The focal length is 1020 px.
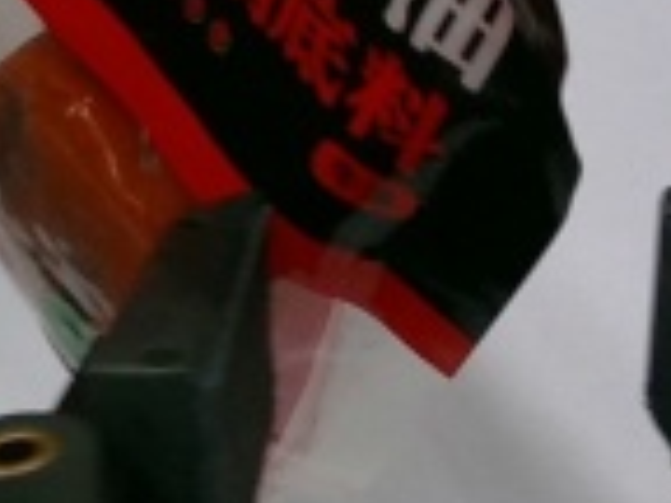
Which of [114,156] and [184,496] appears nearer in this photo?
[184,496]

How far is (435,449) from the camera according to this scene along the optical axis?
0.264 metres

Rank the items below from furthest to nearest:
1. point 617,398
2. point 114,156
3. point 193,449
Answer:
1. point 617,398
2. point 114,156
3. point 193,449

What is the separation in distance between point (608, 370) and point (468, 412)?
0.141ft

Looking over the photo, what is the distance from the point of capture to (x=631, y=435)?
10.53 inches

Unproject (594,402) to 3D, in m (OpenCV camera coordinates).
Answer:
(0.071, 0.041, 0.275)

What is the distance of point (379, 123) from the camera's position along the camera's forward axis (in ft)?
0.425

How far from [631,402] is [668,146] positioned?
0.115 meters

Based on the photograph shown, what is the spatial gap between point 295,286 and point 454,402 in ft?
0.508

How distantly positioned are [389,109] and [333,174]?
12 millimetres

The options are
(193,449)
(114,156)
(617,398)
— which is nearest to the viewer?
(193,449)

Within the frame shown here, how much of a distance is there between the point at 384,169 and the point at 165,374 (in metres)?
0.067

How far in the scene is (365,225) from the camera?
0.436ft

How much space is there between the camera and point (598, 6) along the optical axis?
41.1cm

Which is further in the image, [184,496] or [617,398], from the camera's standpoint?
[617,398]

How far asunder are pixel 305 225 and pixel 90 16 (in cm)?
4.4

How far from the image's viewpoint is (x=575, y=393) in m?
0.277

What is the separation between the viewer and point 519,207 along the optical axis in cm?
12.9

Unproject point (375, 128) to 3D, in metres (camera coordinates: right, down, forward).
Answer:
(0.005, -0.016, 0.130)

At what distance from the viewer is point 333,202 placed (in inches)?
5.22

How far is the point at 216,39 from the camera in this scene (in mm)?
135

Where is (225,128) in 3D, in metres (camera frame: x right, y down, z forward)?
(-0.015, -0.017, 0.140)
